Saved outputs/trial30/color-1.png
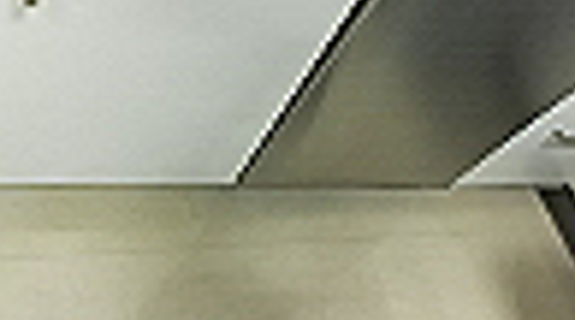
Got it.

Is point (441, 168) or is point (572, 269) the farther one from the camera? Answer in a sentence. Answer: Point (572, 269), it's more distant.
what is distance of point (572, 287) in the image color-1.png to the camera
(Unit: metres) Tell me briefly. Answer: Roughly 1.57 m.
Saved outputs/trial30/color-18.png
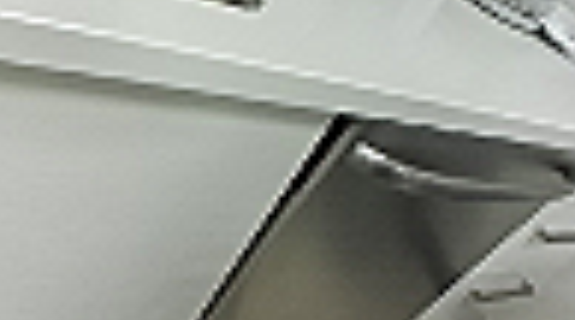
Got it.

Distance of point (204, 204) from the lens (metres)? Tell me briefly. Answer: 0.65 m from the camera.
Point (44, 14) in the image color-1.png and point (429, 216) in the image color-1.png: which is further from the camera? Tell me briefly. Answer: Probably point (429, 216) in the image color-1.png.
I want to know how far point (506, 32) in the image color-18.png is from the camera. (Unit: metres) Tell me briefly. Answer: Approximately 1.15 m.
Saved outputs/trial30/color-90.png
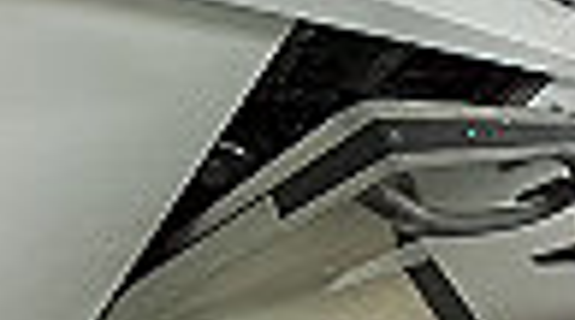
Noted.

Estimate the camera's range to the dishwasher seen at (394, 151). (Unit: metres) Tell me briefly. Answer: Depth: 0.43 m.
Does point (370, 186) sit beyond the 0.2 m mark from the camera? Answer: Yes
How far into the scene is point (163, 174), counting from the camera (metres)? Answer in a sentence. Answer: Point (163, 174) sits about 0.52 m away.
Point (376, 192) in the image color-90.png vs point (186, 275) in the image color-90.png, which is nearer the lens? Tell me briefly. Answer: Should be point (376, 192) in the image color-90.png.
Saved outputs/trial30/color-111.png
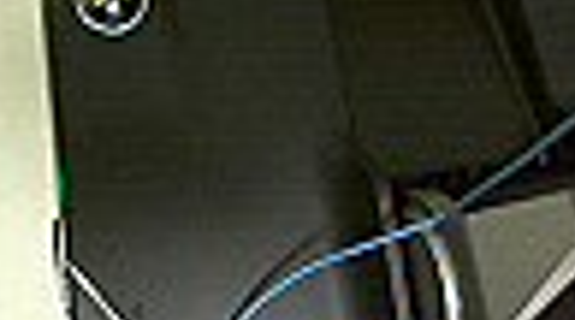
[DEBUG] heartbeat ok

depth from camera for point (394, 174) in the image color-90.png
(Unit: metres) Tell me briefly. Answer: Somewhere near 0.44 m.
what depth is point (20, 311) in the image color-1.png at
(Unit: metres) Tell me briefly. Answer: About 0.94 m.
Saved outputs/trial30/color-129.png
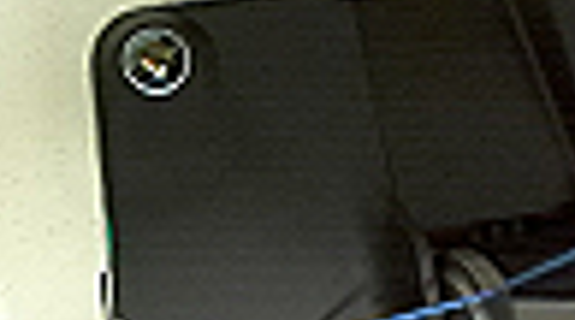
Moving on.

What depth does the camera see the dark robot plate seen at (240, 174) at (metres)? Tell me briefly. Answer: 0.43 m.
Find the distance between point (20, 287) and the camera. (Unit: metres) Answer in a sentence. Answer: I'd estimate 0.67 m.
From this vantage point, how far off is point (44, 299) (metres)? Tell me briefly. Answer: About 0.67 m from the camera.
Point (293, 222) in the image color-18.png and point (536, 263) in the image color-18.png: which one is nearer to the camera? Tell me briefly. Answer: Closer: point (293, 222) in the image color-18.png
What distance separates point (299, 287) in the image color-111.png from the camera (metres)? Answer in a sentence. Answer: I'd say 0.39 m.
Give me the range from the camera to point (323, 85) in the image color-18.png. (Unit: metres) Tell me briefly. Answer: 0.54 m or so.
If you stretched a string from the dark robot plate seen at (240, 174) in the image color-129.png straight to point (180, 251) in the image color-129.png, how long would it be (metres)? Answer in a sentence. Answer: It comes to 0.07 m.
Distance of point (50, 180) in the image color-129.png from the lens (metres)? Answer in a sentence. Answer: It's 0.69 m away.
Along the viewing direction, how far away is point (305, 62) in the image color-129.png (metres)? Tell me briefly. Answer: Maybe 0.45 m.
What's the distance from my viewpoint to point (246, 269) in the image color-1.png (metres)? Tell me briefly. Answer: Maybe 1.16 m.
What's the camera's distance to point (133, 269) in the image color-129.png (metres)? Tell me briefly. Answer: Estimated at 0.41 m.
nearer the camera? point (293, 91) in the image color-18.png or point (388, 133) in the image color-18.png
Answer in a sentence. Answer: That would be point (293, 91) in the image color-18.png.
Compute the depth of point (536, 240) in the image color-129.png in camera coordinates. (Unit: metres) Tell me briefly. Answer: 0.39 m from the camera.
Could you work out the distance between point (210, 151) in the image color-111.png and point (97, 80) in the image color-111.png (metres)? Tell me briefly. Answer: approx 0.10 m
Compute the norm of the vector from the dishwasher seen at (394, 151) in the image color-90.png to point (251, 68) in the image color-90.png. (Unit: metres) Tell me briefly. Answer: Just about 0.14 m.
